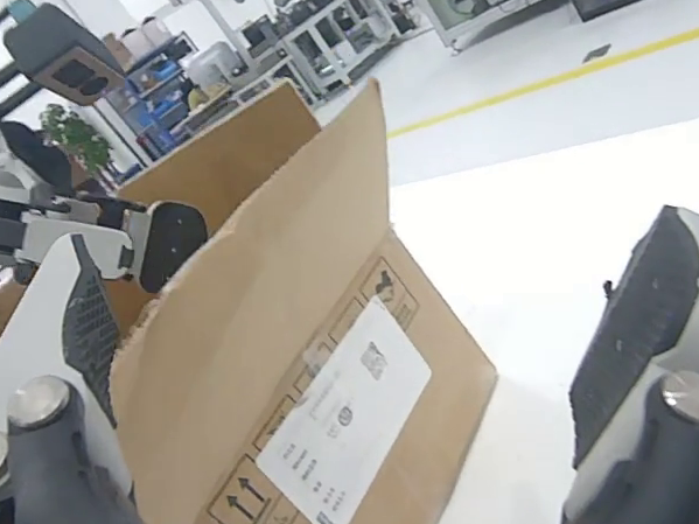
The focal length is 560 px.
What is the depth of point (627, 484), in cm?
6.5
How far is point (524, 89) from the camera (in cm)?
278.3
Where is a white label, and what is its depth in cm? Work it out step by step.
Position in the image: (326, 453)
Edge pixels: (294, 504), (411, 342)
Size in pixels = √((411 - 294)² + (504 - 342)²) = 200 px
Actual size ≈ 11.7 cm
Distance from the camera = focal length · actual size / size in pixels = 560 · 11.7 / 200 = 32.8 cm
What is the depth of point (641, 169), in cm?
53.3
